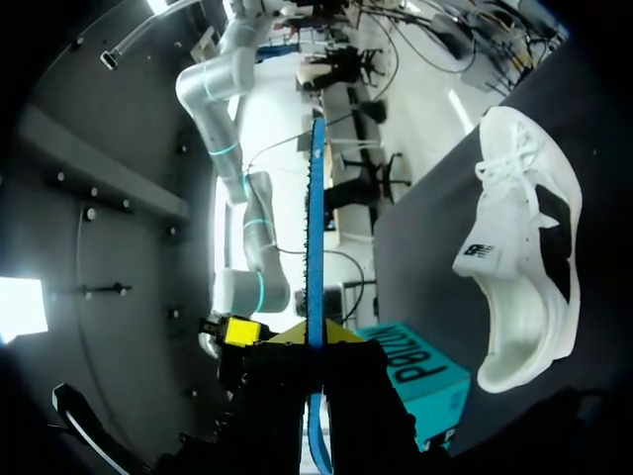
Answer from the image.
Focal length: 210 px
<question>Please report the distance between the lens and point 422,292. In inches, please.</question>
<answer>18.2in</answer>
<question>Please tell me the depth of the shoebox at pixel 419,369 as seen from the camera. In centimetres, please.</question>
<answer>31.1cm</answer>
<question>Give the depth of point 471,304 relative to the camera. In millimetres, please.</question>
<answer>274mm</answer>
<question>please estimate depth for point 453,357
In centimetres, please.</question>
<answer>30.2cm</answer>
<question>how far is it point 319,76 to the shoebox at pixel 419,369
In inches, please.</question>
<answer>133.0in</answer>
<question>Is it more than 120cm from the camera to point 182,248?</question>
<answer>yes</answer>
